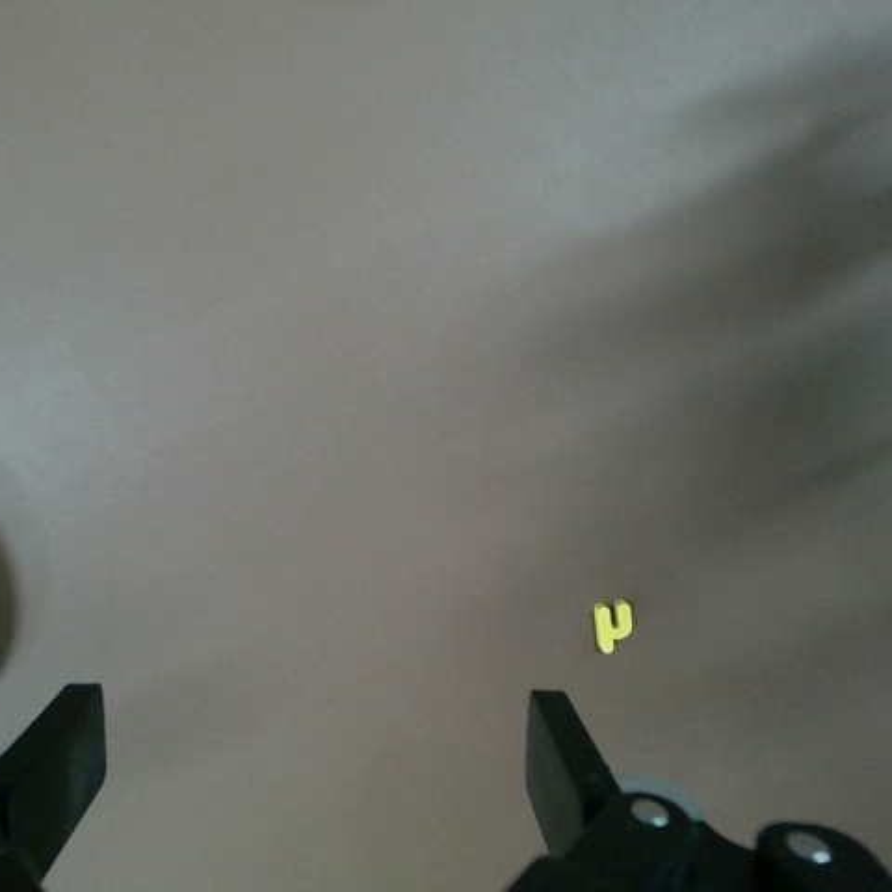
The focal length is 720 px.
side shift to align with the yellow lowercase letter at pixel 612,623: right by 18.4 cm
forward distance from fingertips along the gripper's pointing direction to the yellow lowercase letter at pixel 612,623: 33.0 cm
